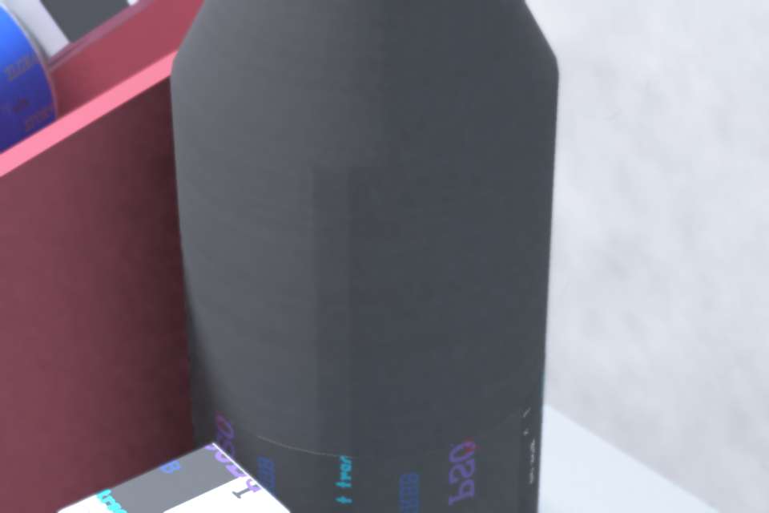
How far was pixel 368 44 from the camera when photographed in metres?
0.439

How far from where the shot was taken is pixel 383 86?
1.443 ft

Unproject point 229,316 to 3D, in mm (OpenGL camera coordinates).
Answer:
(-35, -14, -477)

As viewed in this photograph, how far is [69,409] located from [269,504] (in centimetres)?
11.0

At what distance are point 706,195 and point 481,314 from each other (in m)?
0.573

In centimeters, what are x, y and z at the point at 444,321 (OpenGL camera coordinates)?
(1.3, -1.4, -46.7)

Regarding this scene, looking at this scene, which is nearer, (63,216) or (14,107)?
(63,216)

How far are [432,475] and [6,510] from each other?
0.336 feet

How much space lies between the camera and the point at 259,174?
449 millimetres

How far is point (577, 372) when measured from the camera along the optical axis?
115.6 centimetres

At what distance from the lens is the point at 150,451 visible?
21.50 inches

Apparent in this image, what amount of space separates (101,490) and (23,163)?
0.341ft

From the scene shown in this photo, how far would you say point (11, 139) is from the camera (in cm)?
55.2

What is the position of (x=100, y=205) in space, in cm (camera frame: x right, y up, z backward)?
(-6.7, 1.2, -49.5)

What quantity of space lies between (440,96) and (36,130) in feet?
0.514

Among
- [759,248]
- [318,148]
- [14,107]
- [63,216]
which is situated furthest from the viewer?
[759,248]

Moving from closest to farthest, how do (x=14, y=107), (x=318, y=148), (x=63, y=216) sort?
(x=318, y=148) → (x=63, y=216) → (x=14, y=107)

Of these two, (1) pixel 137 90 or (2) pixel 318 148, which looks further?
(1) pixel 137 90

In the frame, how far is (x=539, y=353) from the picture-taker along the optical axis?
503 millimetres

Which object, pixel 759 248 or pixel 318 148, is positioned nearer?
pixel 318 148

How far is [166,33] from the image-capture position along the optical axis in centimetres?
71.1

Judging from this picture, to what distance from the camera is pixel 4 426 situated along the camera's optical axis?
0.492 m

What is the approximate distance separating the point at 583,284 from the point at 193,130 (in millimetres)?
681
